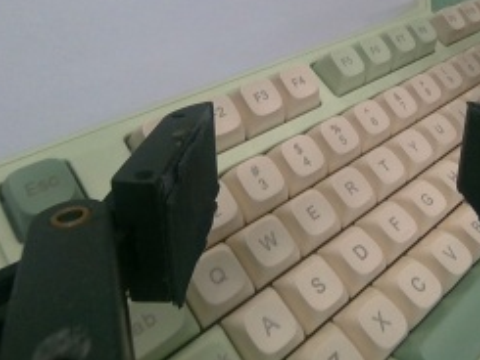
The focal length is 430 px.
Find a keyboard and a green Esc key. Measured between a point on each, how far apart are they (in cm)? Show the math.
Keyboard: pixel (349, 270), depth ≈ 13.2 cm
Green Esc key: pixel (44, 184), depth ≈ 11.5 cm
Difference in the image plane ≈ 9.0 cm
Depth difference = 13.2 − 11.5 = 1.7 cm
Total distance = √(difference in the image plane² + depth difference²) = √(9.0² + 1.7²) = 9.2 cm
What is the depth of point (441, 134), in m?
0.181
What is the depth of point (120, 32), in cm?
21.3
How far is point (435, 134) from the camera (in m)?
0.180
